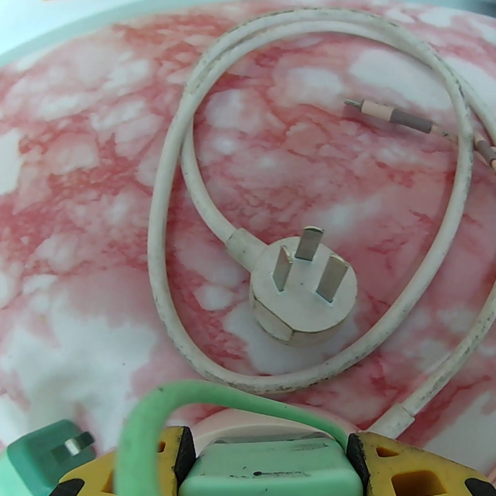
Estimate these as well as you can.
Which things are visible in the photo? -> A white power cable with a three-pin plug, a thin connector with grey and beige sections, a green cable, mint-green and teal-green plug-like objects, and yellow-and-black gripper fingers are visible on a red-and-white marbled surface.
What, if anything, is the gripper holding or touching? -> The gripper appears to be holding a mint-green, block-shaped object between its yellow-and-black fingers.
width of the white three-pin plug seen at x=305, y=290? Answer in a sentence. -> Measured across, the white three-pin plug seen at x=305, y=290 comes to 3.6 cm.
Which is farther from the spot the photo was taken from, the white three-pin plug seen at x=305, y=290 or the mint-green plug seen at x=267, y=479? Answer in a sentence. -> Depth comparison of the white three-pin plug seen at x=305, y=290 and the mint-green plug seen at x=267, y=479: the farther is the white three-pin plug.
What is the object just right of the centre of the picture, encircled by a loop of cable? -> A white three-pin plug
